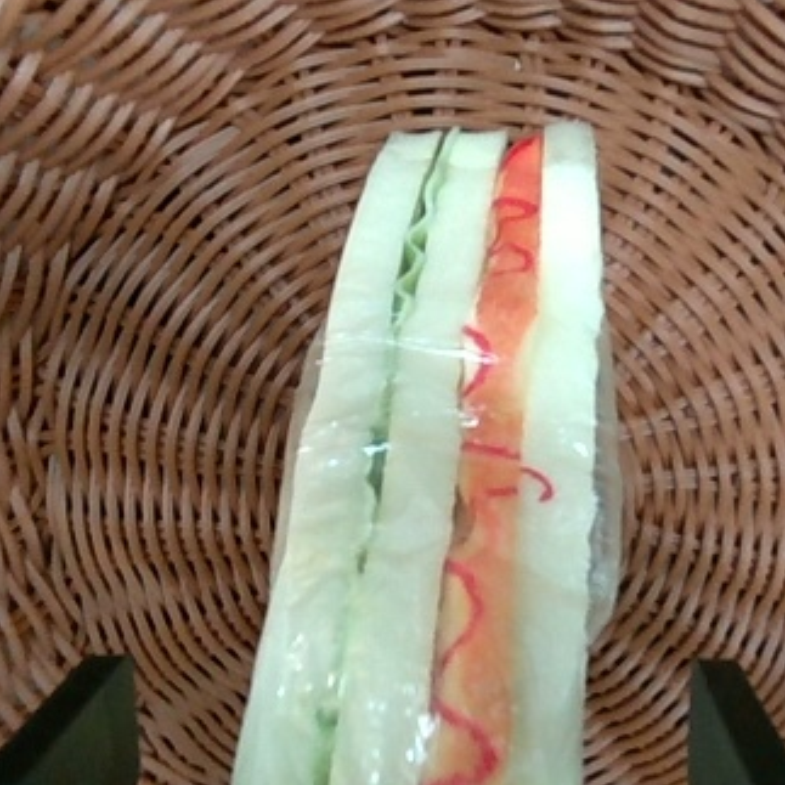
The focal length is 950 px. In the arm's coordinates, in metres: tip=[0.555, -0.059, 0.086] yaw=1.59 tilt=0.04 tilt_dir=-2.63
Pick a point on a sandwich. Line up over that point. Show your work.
Sandwich: pixel (433, 577)
Spot straight below the gripper: (420, 674)
Offset right in the image ≈ 0.004 m
Offset up in the image ≈ 0.025 m
Image right, in the arm's axes = (cos(yaw), sin(yaw)) = (cos(1.59), sin(1.59)) = (-0.019, 1.000)
Image up, in the arm's axes = (-sin(yaw), cos(yaw)) = (-1.000, -0.019)
Move = offset right × image right + offset up × image up = 0.004 × (-0.019, 1.000) + 0.025 × (-1.000, -0.019) = (-0.025, 0.004) m
Goal = tip + move = (0.555, -0.059) + (-0.025, 0.004) = (0.530, -0.055) m
Distance to move = √((-0.025)² + 0.004²) = 0.025 m
Lined up before moving (within 0.02 m)? 0.025 ≥ 0.02, so no
